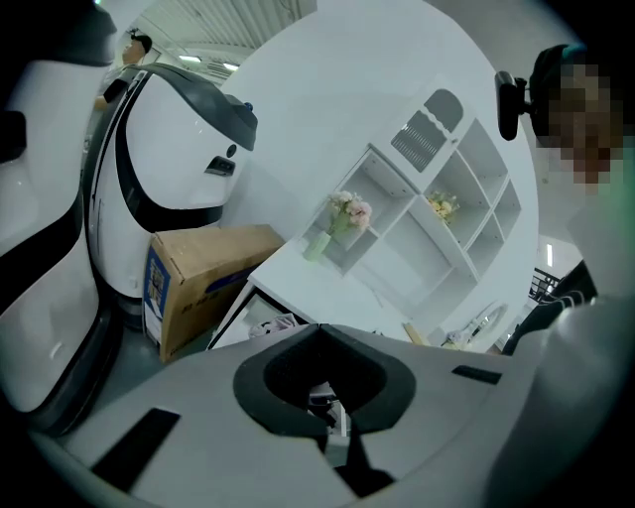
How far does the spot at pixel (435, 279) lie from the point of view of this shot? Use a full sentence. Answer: In this image, the depth of the spot at pixel (435, 279) is roughly 937 mm.
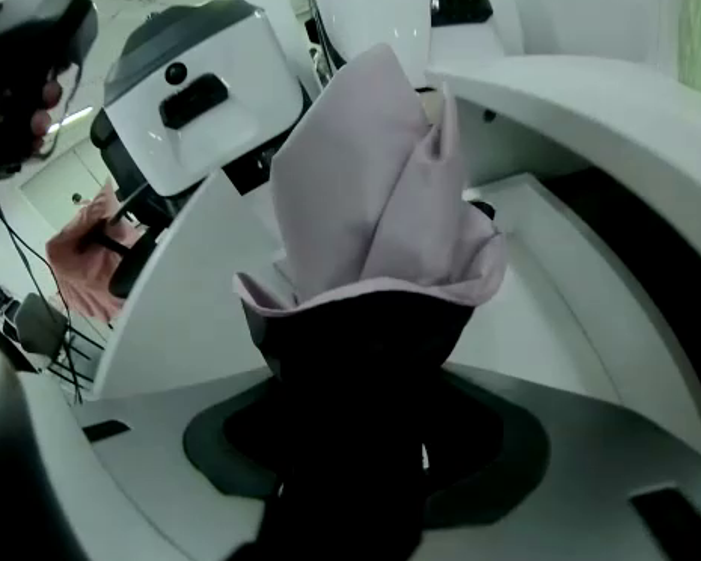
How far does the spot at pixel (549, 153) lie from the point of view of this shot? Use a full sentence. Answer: In this image, the depth of the spot at pixel (549, 153) is roughly 193 mm.
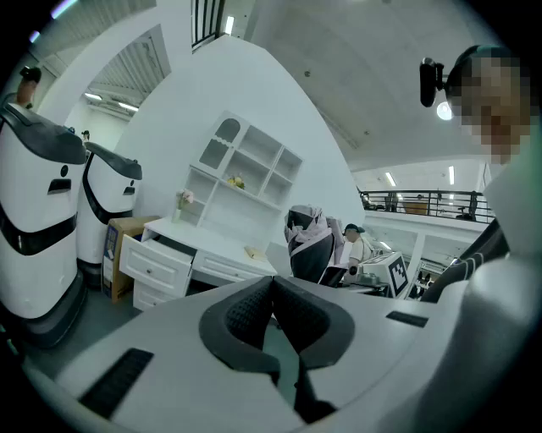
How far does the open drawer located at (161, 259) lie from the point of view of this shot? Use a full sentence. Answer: In this image, the depth of the open drawer located at (161, 259) is roughly 516 mm.
